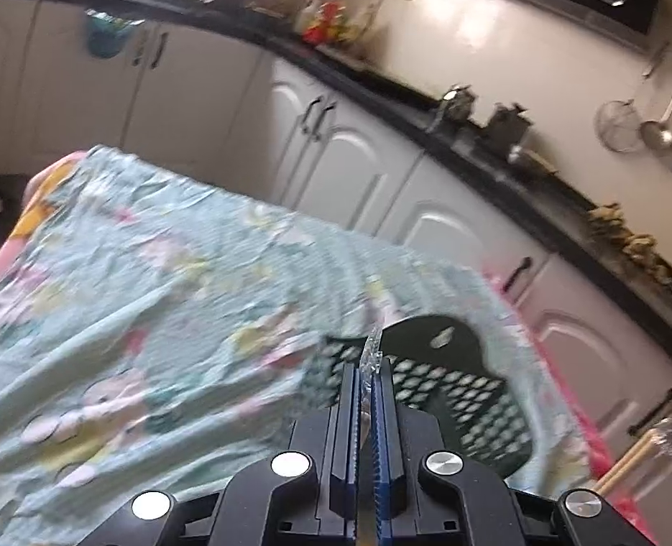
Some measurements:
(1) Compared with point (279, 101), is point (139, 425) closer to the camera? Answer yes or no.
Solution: Yes
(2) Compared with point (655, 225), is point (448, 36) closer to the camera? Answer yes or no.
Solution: No
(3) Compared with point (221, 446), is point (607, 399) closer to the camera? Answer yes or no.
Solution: No
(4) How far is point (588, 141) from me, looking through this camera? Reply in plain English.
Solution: The camera is separated from point (588, 141) by 118.2 cm.
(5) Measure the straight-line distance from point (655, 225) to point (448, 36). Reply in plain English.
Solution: From point (655, 225) to point (448, 36) it is 104.8 cm.
